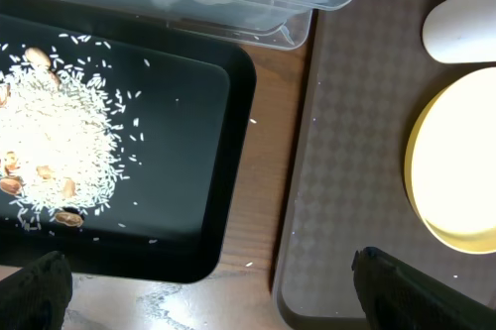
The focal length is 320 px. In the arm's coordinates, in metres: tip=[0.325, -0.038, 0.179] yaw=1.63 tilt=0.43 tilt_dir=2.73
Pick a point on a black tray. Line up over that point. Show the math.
Black tray: at (179, 173)
Going straight down, the gripper lands at: (164, 176)
Error right in the picture ≈ 0.012 m
Error up in the picture ≈ 0.001 m
Picture right, in the arm's axes = (cos(yaw), sin(yaw)) = (cos(1.63), sin(1.63)) = (-0.059, 0.998)
Picture up, in the arm's axes = (-sin(yaw), cos(yaw)) = (-0.998, -0.059)
Move = error right × picture right + error up × picture up = 0.012 × (-0.059, 0.998) + 0.001 × (-0.998, -0.059) = (-0.002, 0.012) m
New position = tip + move = (0.325, -0.038) + (-0.002, 0.012) = (0.323, -0.026) m
Length of the move = √((-0.002)² + 0.012²) = 0.012 m
Already lined up (within 0.02 m)? 0.012 < 0.02, so yes
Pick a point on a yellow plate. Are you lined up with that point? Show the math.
Yellow plate: at (475, 163)
Going straight down, the gripper lands at: (164, 176)
Error right in the picture ≈ 0.319 m
Error up in the picture ≈ 0.010 m
Picture right, in the arm's axes = (cos(yaw), sin(yaw)) = (cos(1.63), sin(1.63)) = (-0.059, 0.998)
Picture up, in the arm's axes = (-sin(yaw), cos(yaw)) = (-0.998, -0.059)
Move = error right × picture right + error up × picture up = 0.319 × (-0.059, 0.998) + 0.010 × (-0.998, -0.059) = (-0.029, 0.318) m
New position = tip + move = (0.325, -0.038) + (-0.029, 0.318) = (0.296, 0.280) m
Length of the move = √((-0.029)² + 0.318²) = 0.319 m
Lined up (within 0.02 m)? 0.319 ≥ 0.02, so no
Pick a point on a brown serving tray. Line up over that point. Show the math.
Brown serving tray: at (336, 173)
Going straight down, the gripper lands at: (164, 176)
Error right in the picture ≈ 0.162 m
Error up in the picture ≈ -0.001 m
Picture right, in the arm's axes = (cos(yaw), sin(yaw)) = (cos(1.63), sin(1.63)) = (-0.059, 0.998)
Picture up, in the arm's axes = (-sin(yaw), cos(yaw)) = (-0.998, -0.059)
Move = error right × picture right + error up × picture up = 0.162 × (-0.059, 0.998) + (-0.001) × (-0.998, -0.059) = (-0.009, 0.162) m
New position = tip + move = (0.325, -0.038) + (-0.009, 0.162) = (0.316, 0.124) m
Length of the move = √((-0.009)² + 0.162²) = 0.162 m
Already lined up (within 0.02 m)? 0.162 ≥ 0.02, so no
